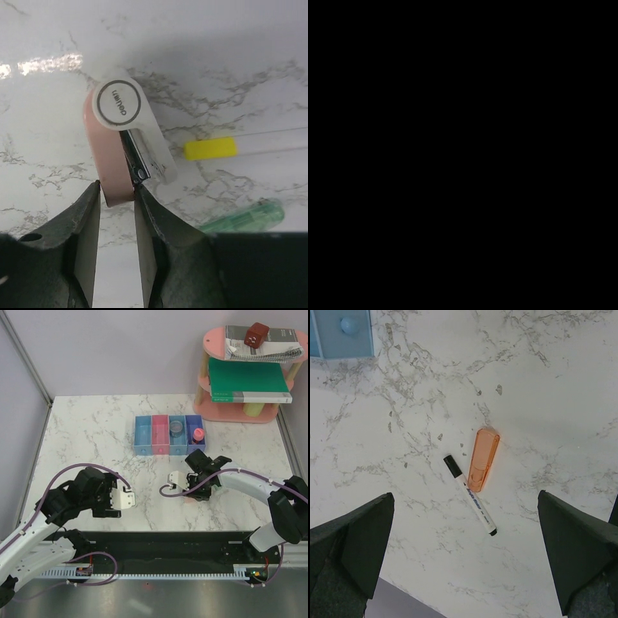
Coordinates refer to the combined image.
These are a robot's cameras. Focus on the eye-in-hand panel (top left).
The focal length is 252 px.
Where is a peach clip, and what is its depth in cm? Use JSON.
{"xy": [108, 148], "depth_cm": 12.7}
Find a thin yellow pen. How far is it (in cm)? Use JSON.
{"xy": [210, 148], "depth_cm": 16.0}
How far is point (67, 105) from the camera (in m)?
0.150
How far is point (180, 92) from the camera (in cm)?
14.6
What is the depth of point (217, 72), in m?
0.139
